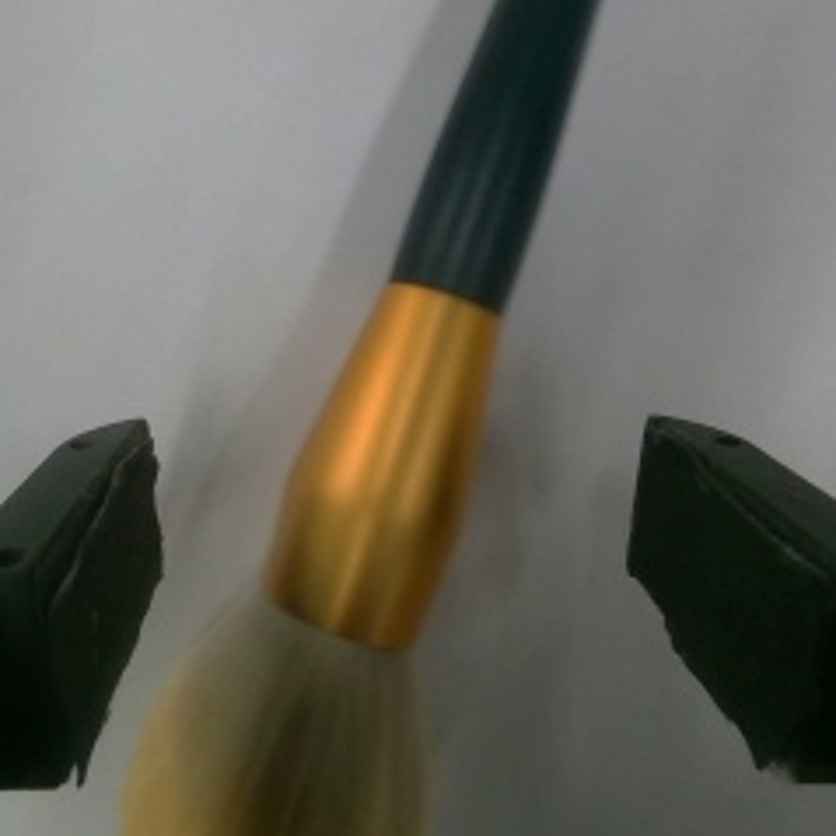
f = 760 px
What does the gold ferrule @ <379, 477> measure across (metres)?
About 0.022 metres

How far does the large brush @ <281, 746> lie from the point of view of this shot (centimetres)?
About 8.8 centimetres

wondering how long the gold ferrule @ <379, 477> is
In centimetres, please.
About 4.5 centimetres

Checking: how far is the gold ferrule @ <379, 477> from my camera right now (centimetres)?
About 9.7 centimetres

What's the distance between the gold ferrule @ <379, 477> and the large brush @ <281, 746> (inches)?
About 1.3 inches

